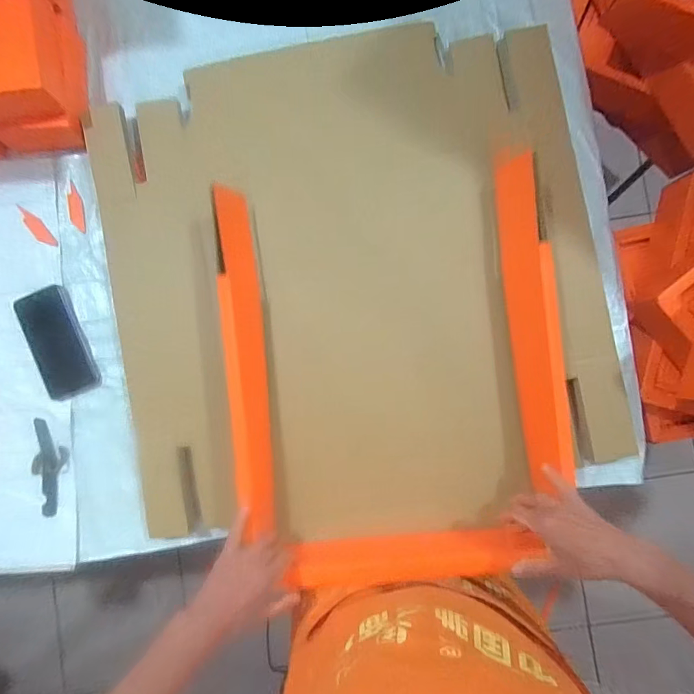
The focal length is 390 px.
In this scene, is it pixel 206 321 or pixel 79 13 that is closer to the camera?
pixel 206 321

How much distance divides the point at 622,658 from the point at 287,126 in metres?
1.61

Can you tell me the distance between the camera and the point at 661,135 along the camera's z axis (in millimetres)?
748

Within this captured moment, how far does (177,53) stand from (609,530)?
2.831 feet

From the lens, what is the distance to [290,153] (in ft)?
2.00

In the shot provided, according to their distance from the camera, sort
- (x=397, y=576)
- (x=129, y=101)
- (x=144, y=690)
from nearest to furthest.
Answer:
(x=144, y=690)
(x=397, y=576)
(x=129, y=101)

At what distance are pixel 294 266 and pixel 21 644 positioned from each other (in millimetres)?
1591

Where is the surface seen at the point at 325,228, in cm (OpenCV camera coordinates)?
(-3.2, -17.6, 58.7)

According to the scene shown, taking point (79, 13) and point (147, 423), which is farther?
point (79, 13)

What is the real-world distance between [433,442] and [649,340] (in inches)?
16.40

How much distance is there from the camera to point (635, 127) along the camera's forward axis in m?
0.80

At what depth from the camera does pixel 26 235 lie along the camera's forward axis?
592mm

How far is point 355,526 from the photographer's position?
55.8 centimetres

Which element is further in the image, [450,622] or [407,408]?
[407,408]

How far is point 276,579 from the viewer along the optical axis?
1.435 ft

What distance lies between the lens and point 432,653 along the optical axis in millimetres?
275

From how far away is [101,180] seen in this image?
0.58 m

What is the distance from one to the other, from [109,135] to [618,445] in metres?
0.86

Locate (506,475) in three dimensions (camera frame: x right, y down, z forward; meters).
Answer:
(0.219, 0.177, 0.539)

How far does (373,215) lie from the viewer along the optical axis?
59.6 centimetres

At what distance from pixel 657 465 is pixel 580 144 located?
1.15 m

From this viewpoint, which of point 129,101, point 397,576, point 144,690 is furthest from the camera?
point 129,101

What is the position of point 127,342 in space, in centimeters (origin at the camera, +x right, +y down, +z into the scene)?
(-32.2, -0.6, 56.4)
